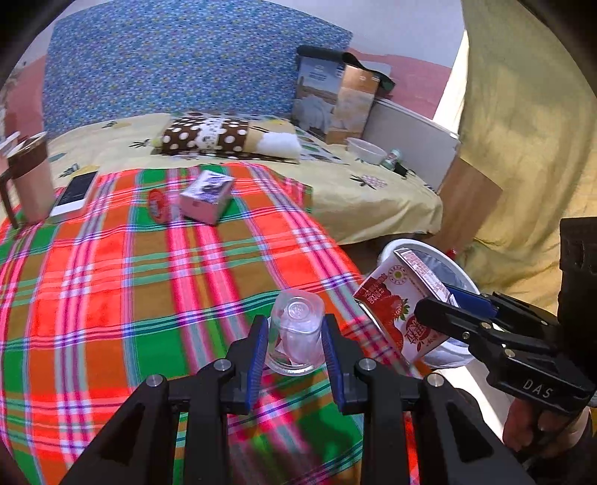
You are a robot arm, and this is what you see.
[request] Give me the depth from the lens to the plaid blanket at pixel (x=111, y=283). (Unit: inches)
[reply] 7.0 inches.
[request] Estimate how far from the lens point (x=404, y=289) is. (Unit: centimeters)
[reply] 14.2 centimeters.
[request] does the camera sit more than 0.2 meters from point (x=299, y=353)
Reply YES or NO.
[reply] NO.
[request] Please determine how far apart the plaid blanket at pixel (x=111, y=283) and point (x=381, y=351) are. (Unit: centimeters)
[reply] 28.2 centimeters.
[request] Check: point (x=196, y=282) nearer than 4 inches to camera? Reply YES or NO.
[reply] NO.
